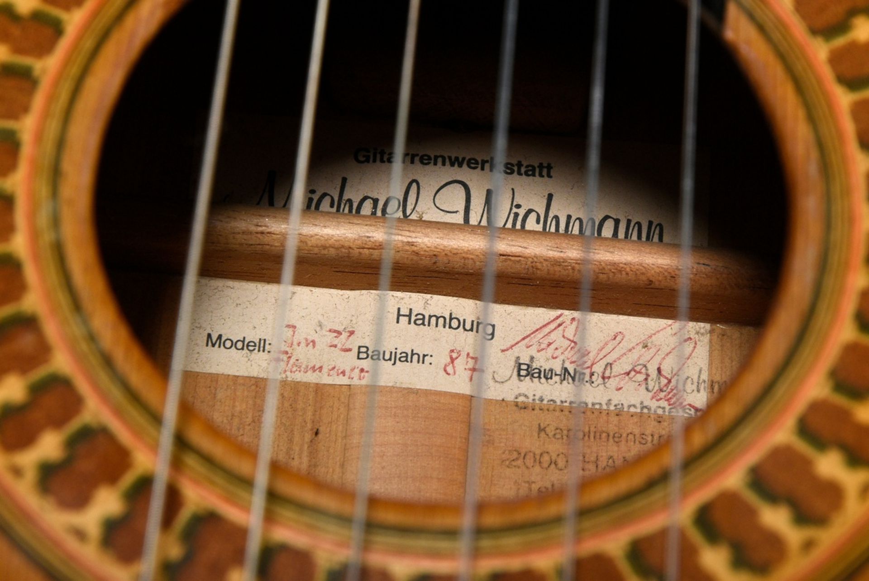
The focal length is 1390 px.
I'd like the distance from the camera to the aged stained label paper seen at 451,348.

approx. 8.5 in

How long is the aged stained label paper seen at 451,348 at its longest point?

approx. 3.1 in

